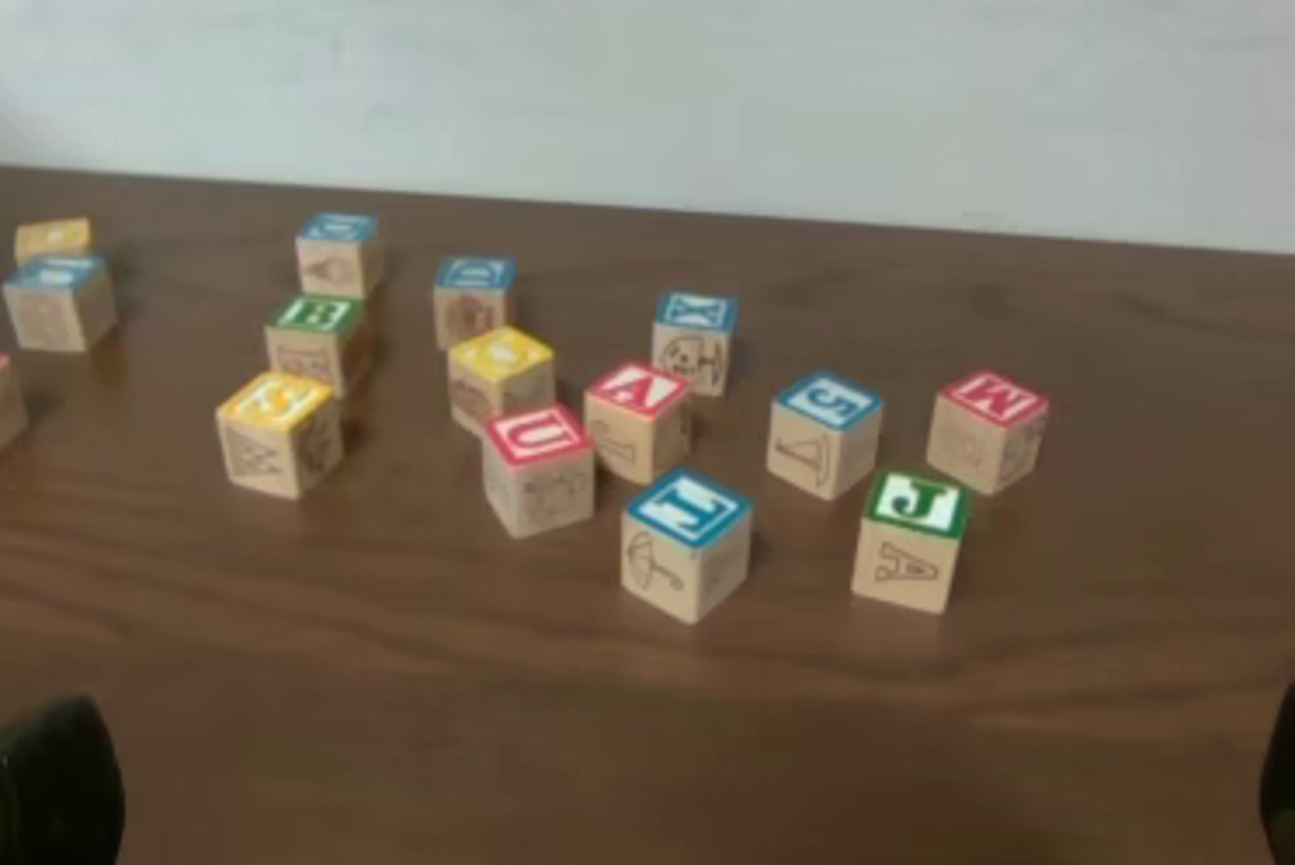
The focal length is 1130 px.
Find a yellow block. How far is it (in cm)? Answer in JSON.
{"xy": [279, 397], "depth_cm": 39.1}
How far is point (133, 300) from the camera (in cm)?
51.1
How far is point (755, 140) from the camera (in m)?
0.600
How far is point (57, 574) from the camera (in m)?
0.355
